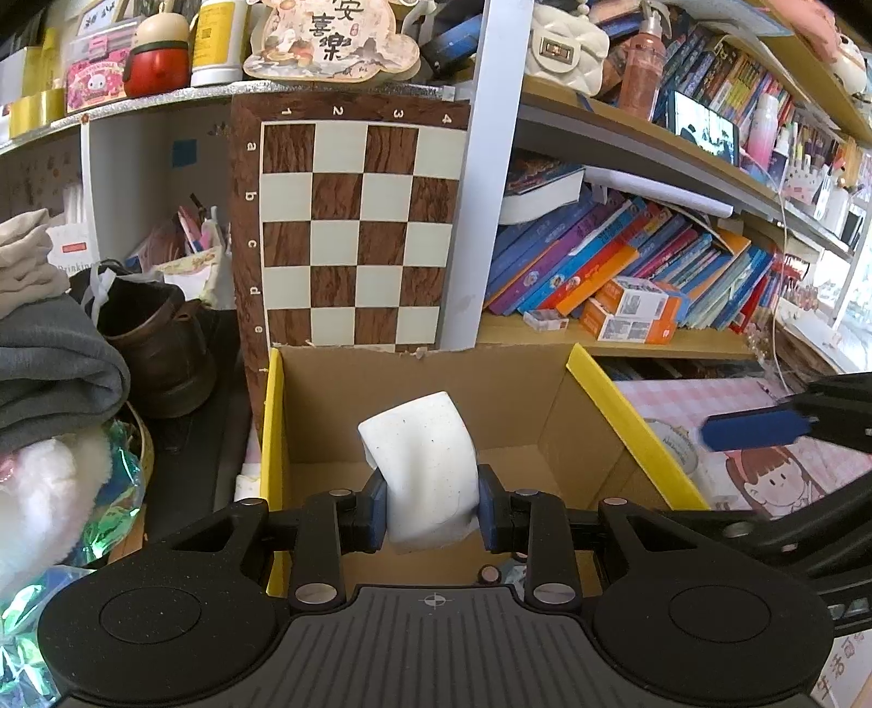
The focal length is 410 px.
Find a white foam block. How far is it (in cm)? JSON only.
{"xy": [425, 468], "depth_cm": 14.0}
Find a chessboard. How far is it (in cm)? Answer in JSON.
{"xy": [355, 229], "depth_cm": 24.0}
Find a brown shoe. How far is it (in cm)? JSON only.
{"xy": [158, 342], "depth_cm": 23.5}
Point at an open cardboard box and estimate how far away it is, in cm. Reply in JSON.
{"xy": [551, 392], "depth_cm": 34.4}
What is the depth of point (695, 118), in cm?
37.1
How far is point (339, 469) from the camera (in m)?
0.32
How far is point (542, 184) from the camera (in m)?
0.39
